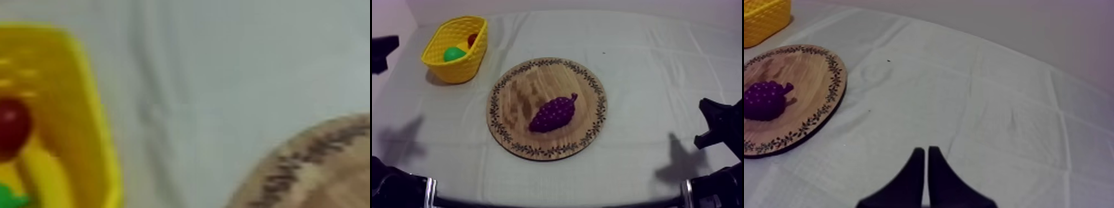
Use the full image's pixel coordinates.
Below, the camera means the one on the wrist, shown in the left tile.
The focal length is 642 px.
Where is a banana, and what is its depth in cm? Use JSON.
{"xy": [53, 184], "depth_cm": 50.7}
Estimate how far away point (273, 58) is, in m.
0.62
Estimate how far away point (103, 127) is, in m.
0.46
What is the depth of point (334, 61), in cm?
60.8
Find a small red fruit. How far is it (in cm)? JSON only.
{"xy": [5, 122], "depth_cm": 52.7}
